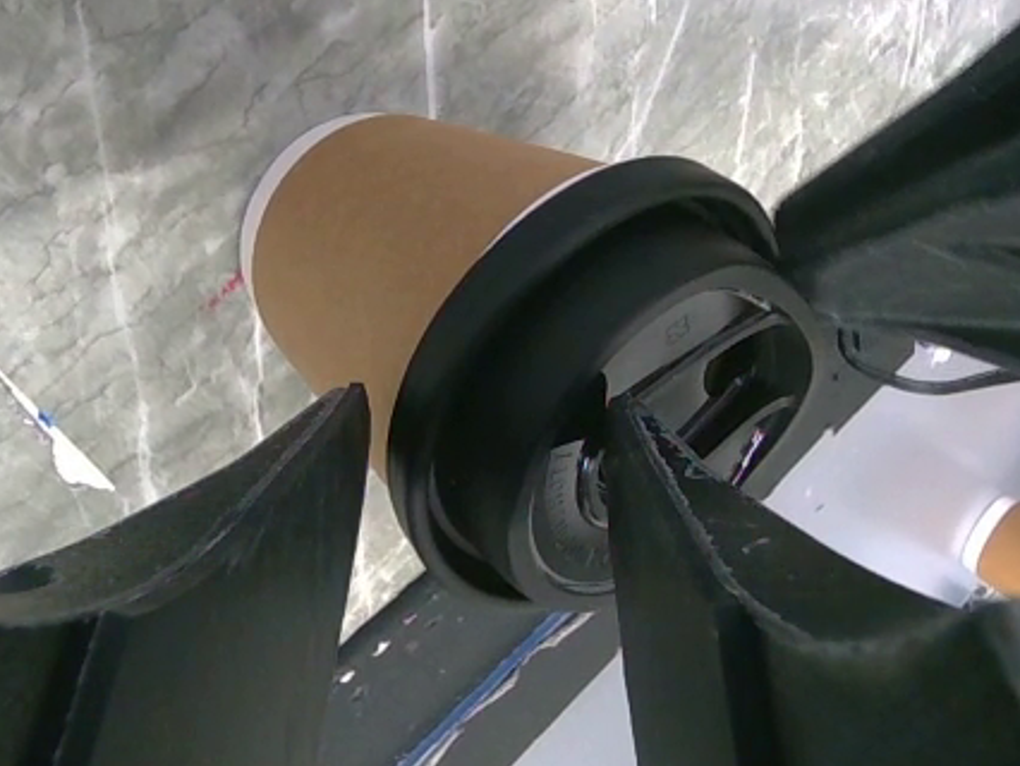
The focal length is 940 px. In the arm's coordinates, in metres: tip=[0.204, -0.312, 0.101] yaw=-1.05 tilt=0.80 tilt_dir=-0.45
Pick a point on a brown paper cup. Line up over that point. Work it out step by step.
Brown paper cup: pixel (381, 207)
Where the gripper would land: (481, 414)
Gap right in the image ≈ 0.009 m (as if seen from straight overhead; perspective puts the point's pixel left of the landing spot)
Gap up in the image ≈ 0.021 m
Image right, in the arm's axes = (cos(yaw), sin(yaw)) = (cos(-1.05), sin(-1.05)) = (0.498, -0.867)
Image up, in the arm's axes = (-sin(yaw), cos(yaw)) = (0.867, 0.498)
Move = gap right × image right + gap up × image up = 0.009 × (0.498, -0.867) + 0.021 × (0.867, 0.498) = (0.023, 0.003) m
New position = tip + move = (0.204, -0.312) + (0.023, 0.003) = (0.227, -0.309) m
Length of the move = √(0.023² + 0.003²) = 0.023 m
Lined up before the move (within 0.02 m)? 0.023 ≥ 0.02, so no
